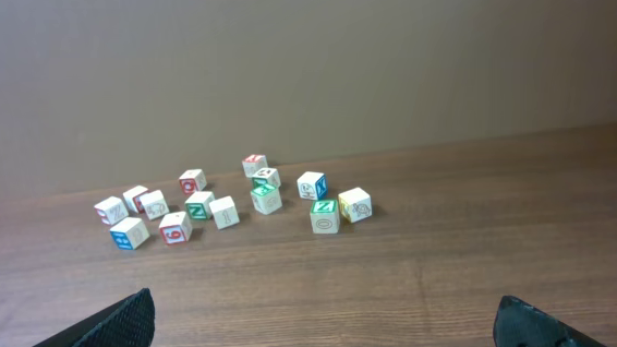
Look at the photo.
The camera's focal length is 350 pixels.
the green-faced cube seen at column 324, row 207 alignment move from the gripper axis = left 3 mm, then down 134 mm
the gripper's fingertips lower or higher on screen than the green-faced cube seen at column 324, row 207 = lower
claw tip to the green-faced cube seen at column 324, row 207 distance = 335 mm
